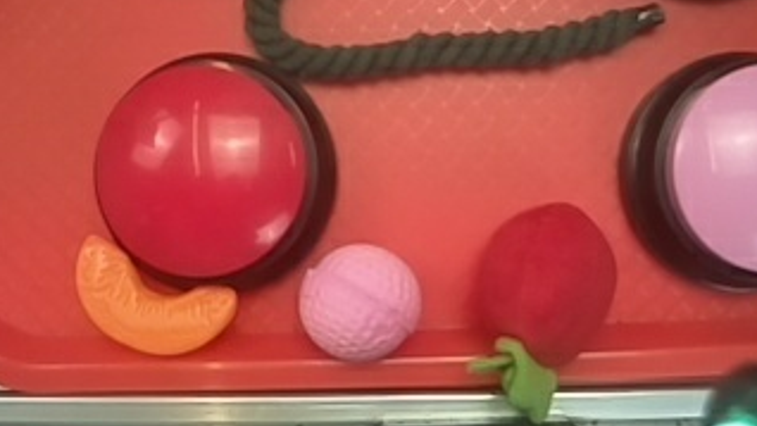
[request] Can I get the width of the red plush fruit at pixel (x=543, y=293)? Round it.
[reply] 4 cm
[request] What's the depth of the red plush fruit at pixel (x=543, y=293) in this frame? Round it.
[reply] 25 cm
